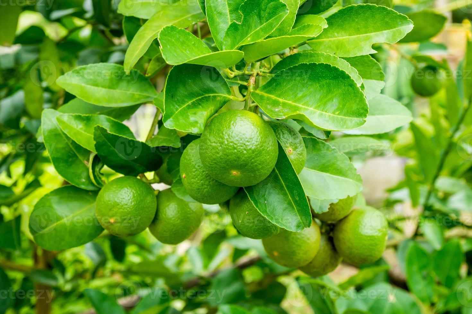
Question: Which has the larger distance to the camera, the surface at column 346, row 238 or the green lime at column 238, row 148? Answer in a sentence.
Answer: The farther one is the surface at column 346, row 238.

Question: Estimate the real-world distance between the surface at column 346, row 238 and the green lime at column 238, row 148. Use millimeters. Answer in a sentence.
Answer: That's roughly 170 mm.

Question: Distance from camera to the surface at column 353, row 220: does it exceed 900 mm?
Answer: No.

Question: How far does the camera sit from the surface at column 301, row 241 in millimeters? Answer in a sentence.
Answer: It's 478 mm away.

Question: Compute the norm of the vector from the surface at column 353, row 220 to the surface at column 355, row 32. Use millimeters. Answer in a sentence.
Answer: My estimate is 161 mm.

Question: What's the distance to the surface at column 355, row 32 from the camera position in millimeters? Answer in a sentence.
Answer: I'd say 429 mm.

